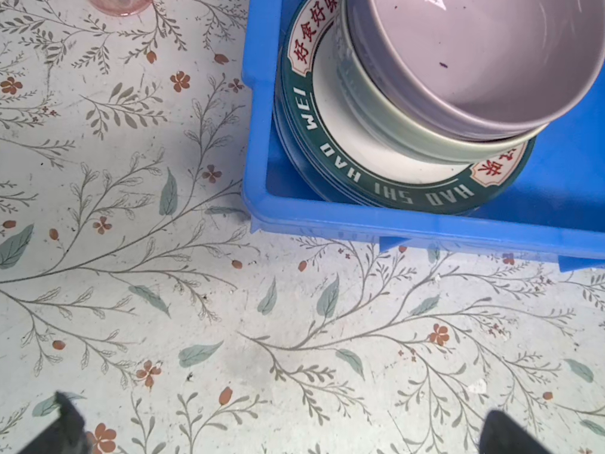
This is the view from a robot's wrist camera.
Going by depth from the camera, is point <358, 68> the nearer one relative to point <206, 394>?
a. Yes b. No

a

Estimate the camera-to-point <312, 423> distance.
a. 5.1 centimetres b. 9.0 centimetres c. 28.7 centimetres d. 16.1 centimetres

c

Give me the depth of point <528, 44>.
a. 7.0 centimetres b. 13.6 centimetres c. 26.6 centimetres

c

